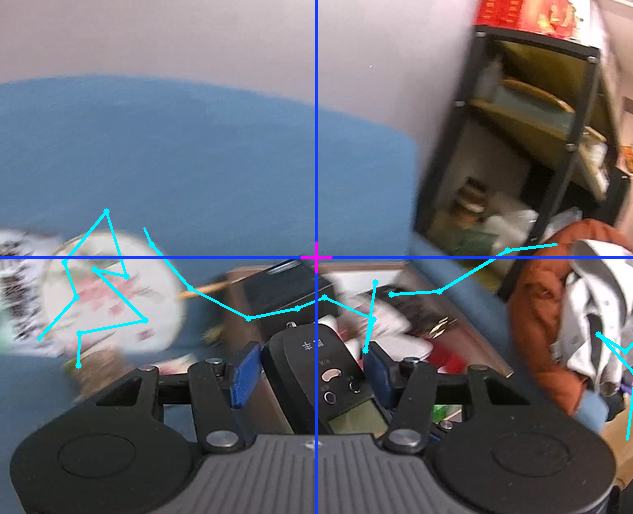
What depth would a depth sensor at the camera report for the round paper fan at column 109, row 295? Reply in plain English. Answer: From where the picture was taken, the round paper fan at column 109, row 295 is about 314 mm away.
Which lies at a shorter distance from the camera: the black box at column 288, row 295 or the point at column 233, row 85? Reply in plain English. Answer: When the black box at column 288, row 295 and the point at column 233, row 85 are compared by distance to the camera, the closer is the black box at column 288, row 295.
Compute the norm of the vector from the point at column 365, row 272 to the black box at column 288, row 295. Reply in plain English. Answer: From the point at column 365, row 272 to the black box at column 288, row 295 it is 191 mm.
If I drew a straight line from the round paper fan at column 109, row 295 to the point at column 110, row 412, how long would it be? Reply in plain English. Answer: The vector from the round paper fan at column 109, row 295 to the point at column 110, row 412 has a length of 325 mm.
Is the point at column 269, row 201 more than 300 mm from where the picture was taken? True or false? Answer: True
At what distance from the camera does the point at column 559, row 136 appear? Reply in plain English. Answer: The range from the camera to the point at column 559, row 136 is 395 mm.
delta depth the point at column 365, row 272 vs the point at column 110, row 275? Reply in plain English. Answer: Relative to the camera, the point at column 365, row 272 is deeper than the point at column 110, row 275 by 173 mm.
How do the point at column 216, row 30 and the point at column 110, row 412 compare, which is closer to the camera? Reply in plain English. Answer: Measured from the camera, the closer of the point at column 216, row 30 and the point at column 110, row 412 is the point at column 110, row 412.
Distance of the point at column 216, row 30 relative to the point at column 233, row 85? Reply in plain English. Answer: In the real scene, the point at column 233, row 85 and the point at column 216, row 30 are separated by 95 mm, point to point.
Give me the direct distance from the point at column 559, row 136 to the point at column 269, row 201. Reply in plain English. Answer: The straight-line distance between the point at column 559, row 136 and the point at column 269, row 201 is 516 mm.
